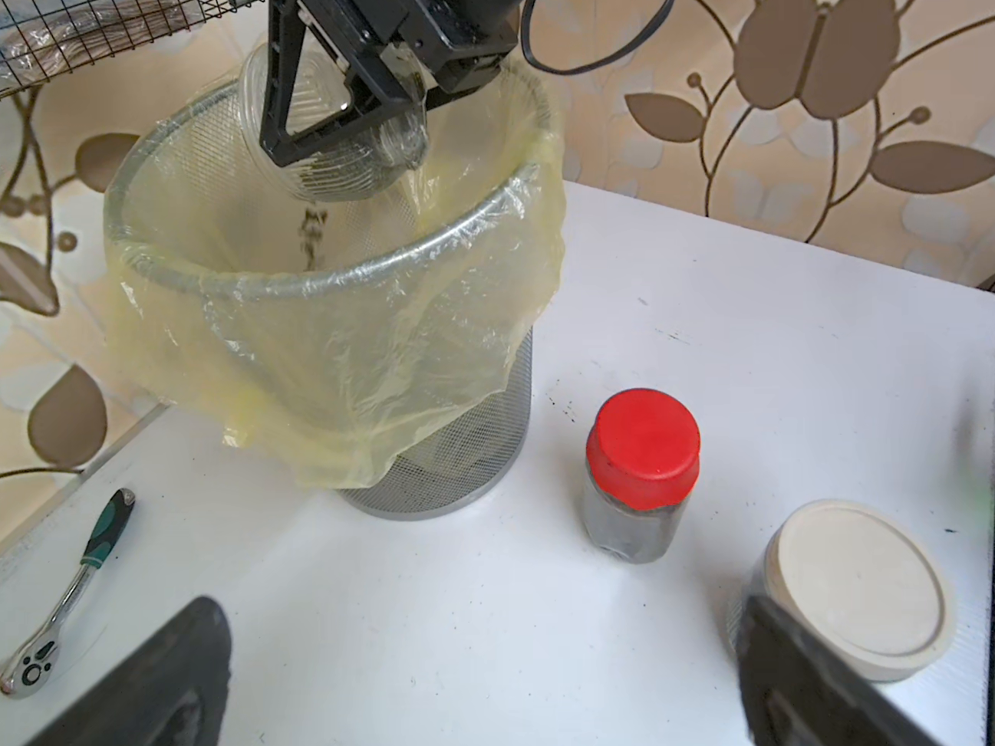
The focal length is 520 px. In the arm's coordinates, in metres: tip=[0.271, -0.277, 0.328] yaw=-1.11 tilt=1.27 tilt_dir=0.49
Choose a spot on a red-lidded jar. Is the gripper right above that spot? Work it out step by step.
Red-lidded jar: pixel (645, 431)
Spot straight below the gripper: below the image
Gap right in the image ~ 0.085 m
Gap up in the image ~ 0.158 m
Image right, in the arm's axes = (cos(yaw), sin(yaw)) = (cos(-1.11), sin(-1.11)) = (0.445, -0.896)
Image up, in the arm's axes = (-sin(yaw), cos(yaw)) = (0.896, 0.445)
Move = gap right * image right + gap up * image up = 0.085 * (0.445, -0.896) + 0.158 * (0.896, 0.445) = (0.179, -0.006) m
Target = tip + move = (0.271, -0.277) + (0.179, -0.006) = (0.450, -0.283) m
Distance to move = sqrt(0.179**2 + (-0.006)**2) = 0.179 m
Lined up (within 0.02 m)? 0.179 >= 0.02, so no
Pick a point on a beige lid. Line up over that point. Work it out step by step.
Beige lid: pixel (864, 587)
Spot straight below the gripper: below the image
Gap right in the image ~ 0.174 m
Gap up in the image ~ 0.068 m
Image right, in the arm's axes = (cos(yaw), sin(yaw)) = (cos(-1.11), sin(-1.11)) = (0.445, -0.896)
Image up, in the arm's axes = (-sin(yaw), cos(yaw)) = (0.896, 0.445)
Move = gap right * image right + gap up * image up = 0.174 * (0.445, -0.896) + 0.068 * (0.896, 0.445) = (0.138, -0.126) m
Target = tip + move = (0.271, -0.277) + (0.138, -0.126) = (0.409, -0.403) m
Distance to move = sqrt(0.138**2 + (-0.126)**2) = 0.187 m
Already lined up (within 0.02 m)? 0.187 >= 0.02, so no
